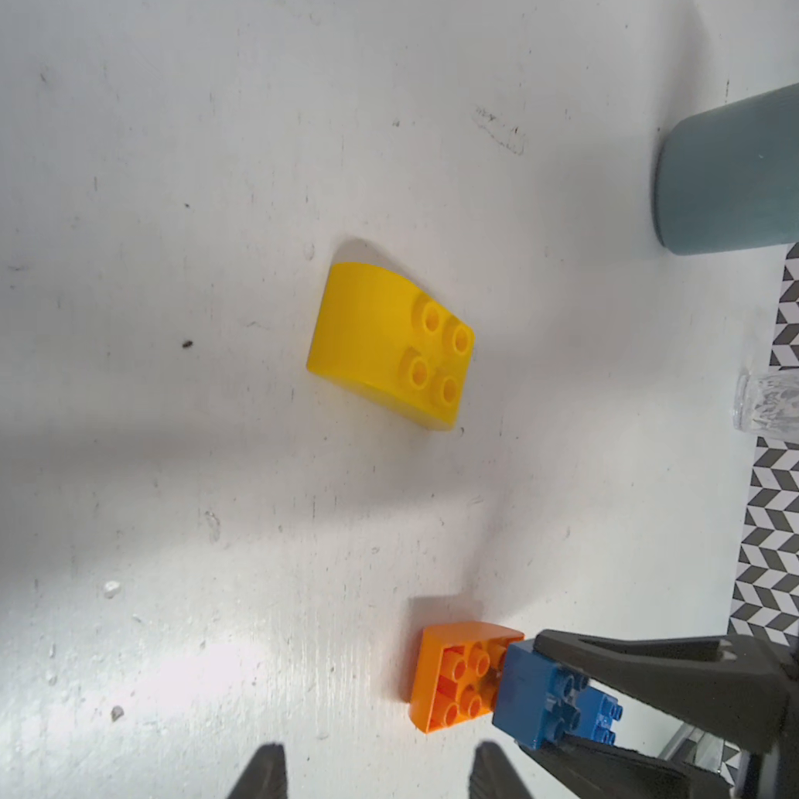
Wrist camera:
Operator: Rejecting the object shown lower in the frame, which of the orange brick at column 450, row 680 or the curved yellow brick at column 387, row 341 would be chosen?
A: the orange brick
B: the curved yellow brick
Robot: B
Operator: If the blue brick at column 543, row 703 is pushed straight away from the curved yellow brick at column 387, row 341, which way does the blue brick at column 543, row 703 slide in the image, right or left?
A: left
B: right
Robot: B
Operator: If the curved yellow brick at column 387, row 341 were moved to the other side of the blue brick at column 543, row 703, which way would it travel in the picture, left or right?
A: left
B: right
Robot: B
